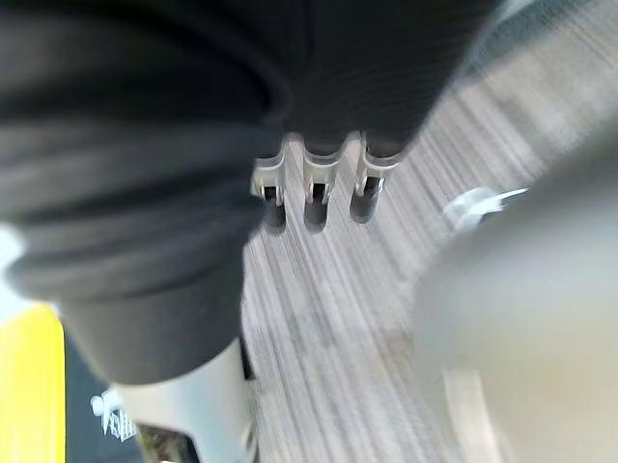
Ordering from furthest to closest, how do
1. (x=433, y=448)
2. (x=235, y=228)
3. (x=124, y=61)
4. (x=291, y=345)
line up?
(x=291, y=345)
(x=433, y=448)
(x=235, y=228)
(x=124, y=61)

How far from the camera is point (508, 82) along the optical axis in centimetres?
55.3

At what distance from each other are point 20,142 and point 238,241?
0.121 feet

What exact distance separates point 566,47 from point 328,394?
30.96 inches

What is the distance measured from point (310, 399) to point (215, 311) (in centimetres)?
62.1

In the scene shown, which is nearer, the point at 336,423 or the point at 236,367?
the point at 236,367

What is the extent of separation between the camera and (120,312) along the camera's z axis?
52 mm

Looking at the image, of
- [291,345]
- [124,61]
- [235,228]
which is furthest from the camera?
[291,345]

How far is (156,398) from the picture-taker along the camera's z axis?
0.06m

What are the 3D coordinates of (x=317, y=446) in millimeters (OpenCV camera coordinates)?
(34, 399, 571)

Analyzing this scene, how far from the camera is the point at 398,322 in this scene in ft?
1.81

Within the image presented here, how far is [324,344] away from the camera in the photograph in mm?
612

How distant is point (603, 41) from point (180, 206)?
0.78 metres

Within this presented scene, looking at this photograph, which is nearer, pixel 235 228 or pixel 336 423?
pixel 235 228

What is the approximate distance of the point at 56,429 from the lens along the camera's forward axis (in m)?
0.35

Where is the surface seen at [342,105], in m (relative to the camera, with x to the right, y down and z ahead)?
(0.009, -0.029, 0.062)

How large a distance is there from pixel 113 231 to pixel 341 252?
0.61m

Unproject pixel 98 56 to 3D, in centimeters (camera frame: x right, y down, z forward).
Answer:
(-2.5, -2.3, 3.6)

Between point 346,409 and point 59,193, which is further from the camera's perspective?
point 346,409

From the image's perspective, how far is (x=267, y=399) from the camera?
0.65 m

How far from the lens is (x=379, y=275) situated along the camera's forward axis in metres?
0.59

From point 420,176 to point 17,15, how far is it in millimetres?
637

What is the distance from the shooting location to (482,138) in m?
0.55
